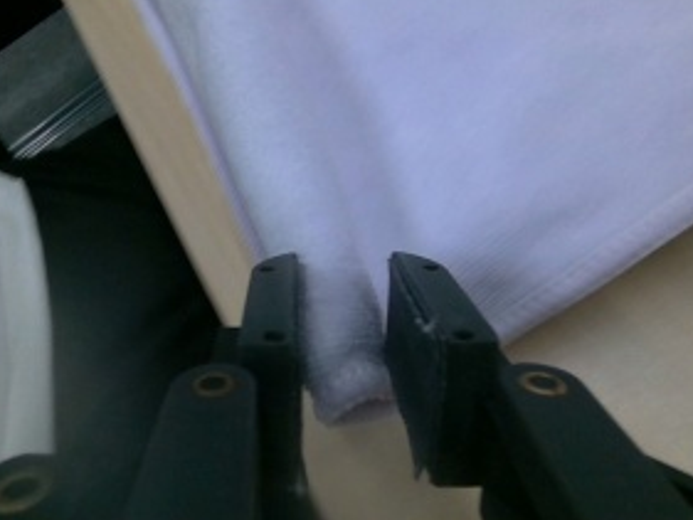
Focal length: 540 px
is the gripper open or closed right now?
it's open, with a gap between the two fingers.

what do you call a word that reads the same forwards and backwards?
a palindrome

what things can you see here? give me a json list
["pale lavender cloth", "black gripper fingers", "light tan surface", "dark area on the left", "white object at the left edge"]

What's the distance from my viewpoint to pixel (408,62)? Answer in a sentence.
I'd say 18.5 centimetres.

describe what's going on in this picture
two black gripper fingers are held apart around the corner of a pale lavender cloth lying on a light tan surface. the left side is mostly dark, with a bit of something white at the edge. the image is a little blurry.

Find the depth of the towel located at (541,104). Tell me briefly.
Maybe 16.7 centimetres.

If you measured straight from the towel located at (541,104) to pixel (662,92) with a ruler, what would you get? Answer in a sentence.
It's about 3.0 centimetres.

